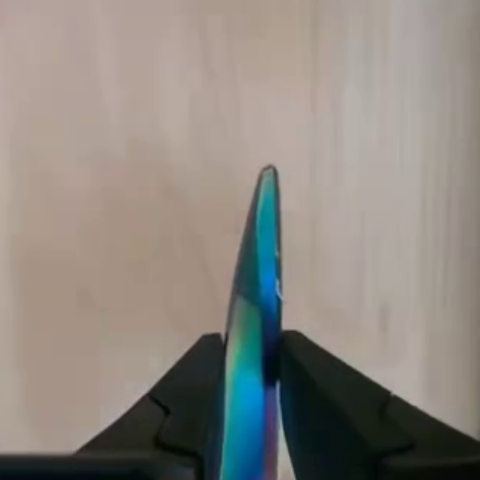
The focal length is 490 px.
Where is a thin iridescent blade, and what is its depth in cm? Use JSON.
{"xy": [253, 320], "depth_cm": 9.8}
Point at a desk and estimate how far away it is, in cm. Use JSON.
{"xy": [16, 220], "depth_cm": 14.5}
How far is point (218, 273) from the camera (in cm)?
15.5
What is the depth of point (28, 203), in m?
0.145
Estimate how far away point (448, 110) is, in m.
0.155
